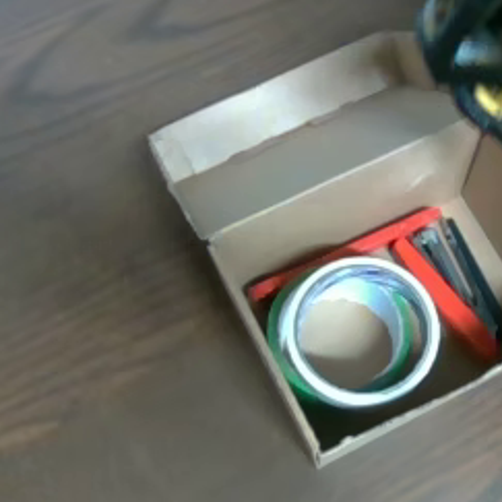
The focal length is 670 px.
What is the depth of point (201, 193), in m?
0.45
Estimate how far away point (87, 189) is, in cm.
50.4
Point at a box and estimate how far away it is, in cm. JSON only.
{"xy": [343, 147], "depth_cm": 42.7}
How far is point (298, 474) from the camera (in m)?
0.45
